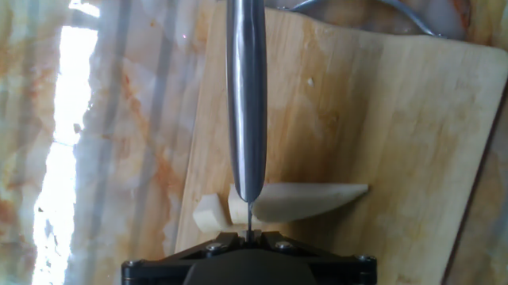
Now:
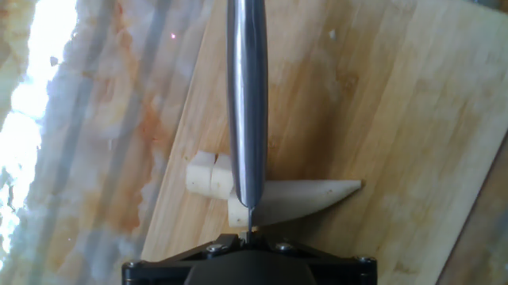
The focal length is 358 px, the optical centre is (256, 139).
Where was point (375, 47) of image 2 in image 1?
[350, 87]
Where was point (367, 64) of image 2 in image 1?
[345, 103]
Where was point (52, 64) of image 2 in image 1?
[76, 131]
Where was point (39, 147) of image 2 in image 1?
[75, 203]
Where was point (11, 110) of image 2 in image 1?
[47, 172]
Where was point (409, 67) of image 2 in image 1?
[384, 101]
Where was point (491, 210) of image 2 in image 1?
[483, 219]
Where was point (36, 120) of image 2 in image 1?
[70, 178]
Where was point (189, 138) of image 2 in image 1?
[197, 183]
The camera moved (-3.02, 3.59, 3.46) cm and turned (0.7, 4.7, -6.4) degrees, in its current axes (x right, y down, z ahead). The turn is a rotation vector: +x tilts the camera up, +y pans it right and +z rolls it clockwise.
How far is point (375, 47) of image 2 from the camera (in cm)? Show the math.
Match in image 1: (350, 87)
Lens distortion: small
With the camera's turn undone = (350, 87) rotated by (-0.7, -4.7, 6.4) degrees = (324, 101)
Parallax in y = 101 - 47 = 54 px
Pixels from centre = 101 - 139 = -38 px
Depth = (focal length * move down - pixels from centre * move ahead) / parallax = (358 * 3.59 - (-38) * 3.46) / 54 = (1285.22 - (-131.48)) / 54 = 1416.7 / 54 = 26.2 cm
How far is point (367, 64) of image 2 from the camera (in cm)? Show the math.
Match in image 1: (345, 103)
Lens distortion: small
With the camera's turn undone = (345, 103) rotated by (-0.7, -4.7, 6.4) degrees = (317, 116)
Parallax in y = 116 - 64 = 52 px
Pixels from centre = 116 - 139 = -23 px
Depth = (focal length * move down - pixels from centre * move ahead) / parallax = (358 * 3.59 - (-23) * 3.46) / 52 = (1285.22 - (-79.58)) / 52 = 1364.8 / 52 = 26.2 cm
